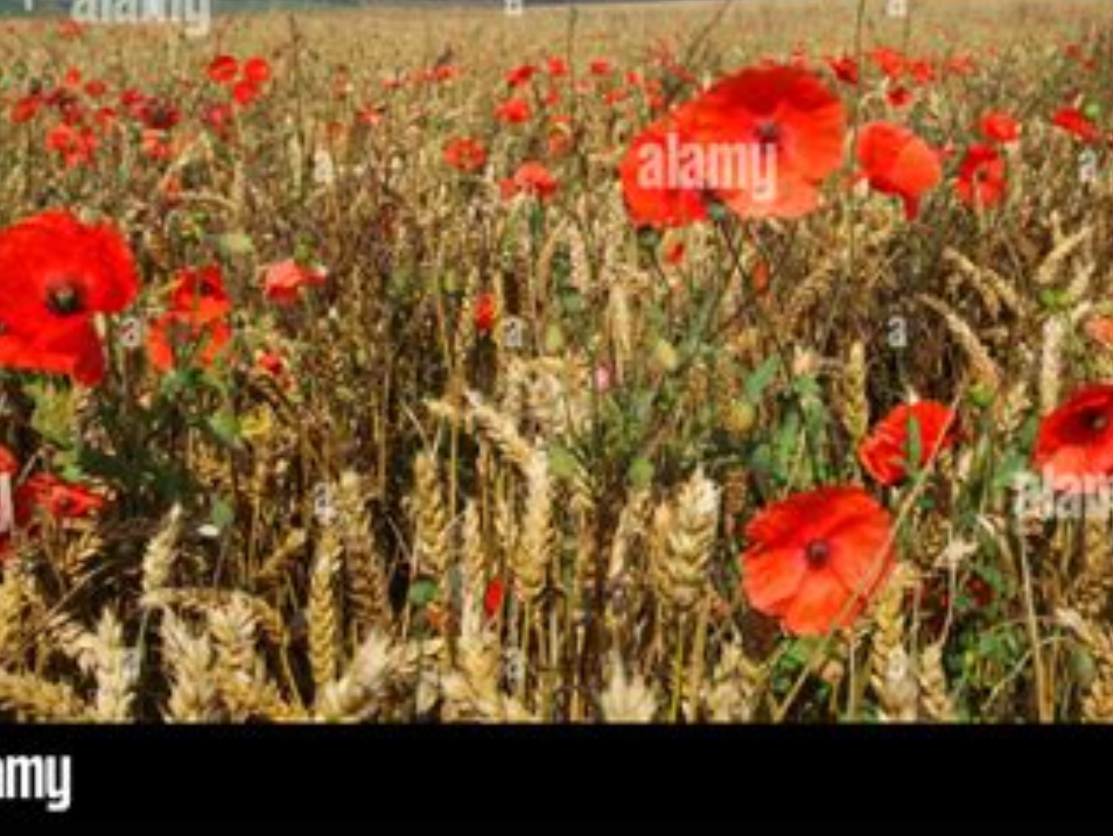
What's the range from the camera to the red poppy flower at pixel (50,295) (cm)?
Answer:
92.0
